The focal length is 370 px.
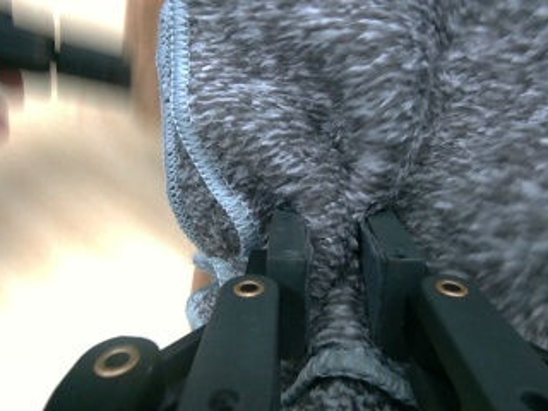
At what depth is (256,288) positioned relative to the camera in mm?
73

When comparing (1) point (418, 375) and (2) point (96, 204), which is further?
(2) point (96, 204)

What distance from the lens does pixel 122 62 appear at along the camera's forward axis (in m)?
0.191

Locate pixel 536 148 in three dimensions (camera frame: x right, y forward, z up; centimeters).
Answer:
(6.4, 8.6, 1.4)

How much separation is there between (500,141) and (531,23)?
1.25 inches

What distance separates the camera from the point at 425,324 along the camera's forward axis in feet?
0.219

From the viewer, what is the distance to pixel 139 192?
9.67 inches

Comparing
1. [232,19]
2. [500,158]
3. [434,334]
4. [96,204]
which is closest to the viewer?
[434,334]

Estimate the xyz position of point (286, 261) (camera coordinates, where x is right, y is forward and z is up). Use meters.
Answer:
(0.003, 0.077, -0.012)

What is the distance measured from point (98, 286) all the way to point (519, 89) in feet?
0.716

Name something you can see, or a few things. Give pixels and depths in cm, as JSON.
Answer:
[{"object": "grey cloth", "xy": [413, 129], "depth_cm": 9.2}]

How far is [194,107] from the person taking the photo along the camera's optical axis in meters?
0.112

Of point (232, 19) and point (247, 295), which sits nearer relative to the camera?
point (247, 295)

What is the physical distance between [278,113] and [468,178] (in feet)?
0.172

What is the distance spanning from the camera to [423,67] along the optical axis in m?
0.092

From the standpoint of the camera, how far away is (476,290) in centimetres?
6.9

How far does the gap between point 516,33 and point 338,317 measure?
85mm

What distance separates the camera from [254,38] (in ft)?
0.365
